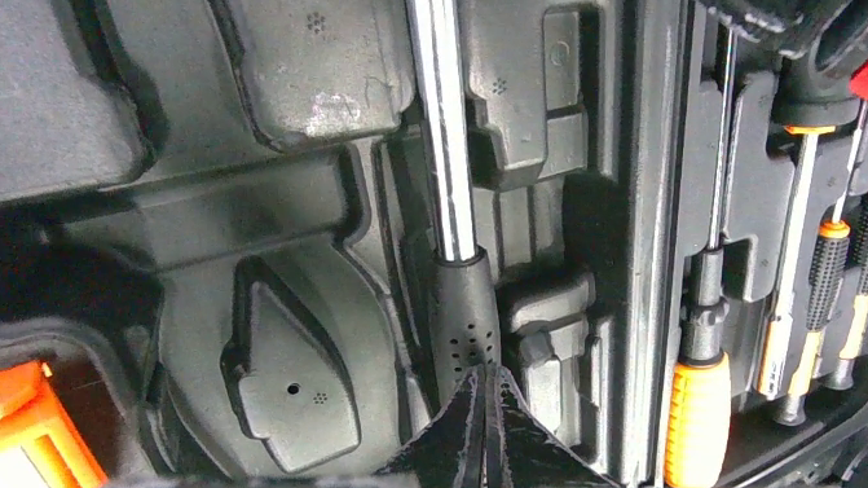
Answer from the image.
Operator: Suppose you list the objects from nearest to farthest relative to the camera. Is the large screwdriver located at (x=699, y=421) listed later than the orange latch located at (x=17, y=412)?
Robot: Yes
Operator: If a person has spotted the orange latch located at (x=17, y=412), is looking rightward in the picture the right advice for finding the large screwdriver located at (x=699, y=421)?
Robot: Yes
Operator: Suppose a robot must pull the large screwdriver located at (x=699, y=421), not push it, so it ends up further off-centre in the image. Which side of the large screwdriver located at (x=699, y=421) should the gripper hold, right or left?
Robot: Right
